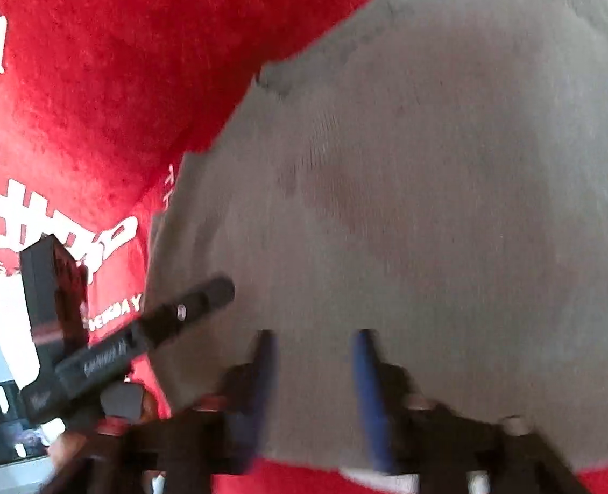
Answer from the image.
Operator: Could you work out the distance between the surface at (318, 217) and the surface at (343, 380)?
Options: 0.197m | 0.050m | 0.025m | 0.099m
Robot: 0.099m
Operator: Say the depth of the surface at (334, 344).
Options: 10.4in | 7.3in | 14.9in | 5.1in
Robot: 7.3in
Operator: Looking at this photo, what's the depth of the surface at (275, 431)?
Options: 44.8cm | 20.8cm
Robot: 20.8cm
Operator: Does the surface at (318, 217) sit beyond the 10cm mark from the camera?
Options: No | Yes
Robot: Yes
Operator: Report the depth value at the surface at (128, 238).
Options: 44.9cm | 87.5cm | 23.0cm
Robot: 44.9cm
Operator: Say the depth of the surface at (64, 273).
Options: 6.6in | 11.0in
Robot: 6.6in
